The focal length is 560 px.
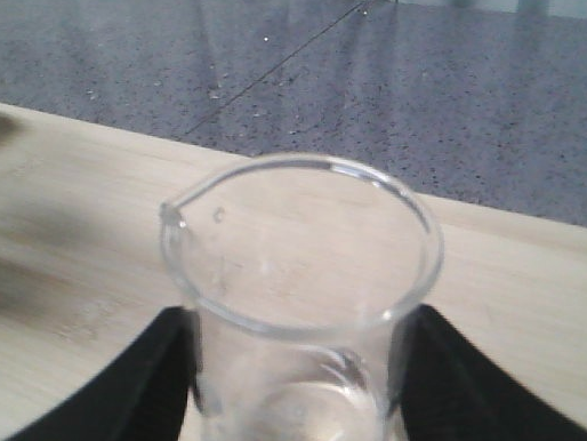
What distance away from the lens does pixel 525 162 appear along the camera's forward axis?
0.887 ft

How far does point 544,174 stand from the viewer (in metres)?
0.261

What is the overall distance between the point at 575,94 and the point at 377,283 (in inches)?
9.91

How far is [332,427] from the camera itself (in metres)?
0.125

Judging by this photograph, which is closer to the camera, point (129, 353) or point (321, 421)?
point (129, 353)

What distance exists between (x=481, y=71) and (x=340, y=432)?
0.307m

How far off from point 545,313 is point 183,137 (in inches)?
8.21

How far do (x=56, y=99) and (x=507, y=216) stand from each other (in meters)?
0.282

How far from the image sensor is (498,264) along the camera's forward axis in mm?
185

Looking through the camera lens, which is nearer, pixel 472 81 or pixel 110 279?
pixel 110 279

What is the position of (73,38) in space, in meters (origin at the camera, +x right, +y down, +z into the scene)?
(-0.177, -0.147, 0.451)

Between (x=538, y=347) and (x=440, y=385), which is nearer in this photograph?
(x=440, y=385)

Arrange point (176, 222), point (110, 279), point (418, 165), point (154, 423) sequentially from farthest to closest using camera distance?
point (418, 165), point (110, 279), point (176, 222), point (154, 423)

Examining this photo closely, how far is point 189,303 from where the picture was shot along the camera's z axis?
0.343ft

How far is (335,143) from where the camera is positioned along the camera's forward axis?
294mm

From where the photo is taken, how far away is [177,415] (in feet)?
0.339

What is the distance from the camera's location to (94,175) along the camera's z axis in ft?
0.793

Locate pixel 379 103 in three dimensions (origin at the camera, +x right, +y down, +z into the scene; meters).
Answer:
(0.052, -0.071, 0.334)

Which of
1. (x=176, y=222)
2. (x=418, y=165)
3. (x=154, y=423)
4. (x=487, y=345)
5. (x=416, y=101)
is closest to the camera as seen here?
(x=154, y=423)

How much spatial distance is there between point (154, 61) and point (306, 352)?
33.1 cm

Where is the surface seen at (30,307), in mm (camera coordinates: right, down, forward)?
(-82, 27, 178)

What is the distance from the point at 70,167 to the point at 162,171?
4.2 centimetres

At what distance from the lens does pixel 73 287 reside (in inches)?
7.27
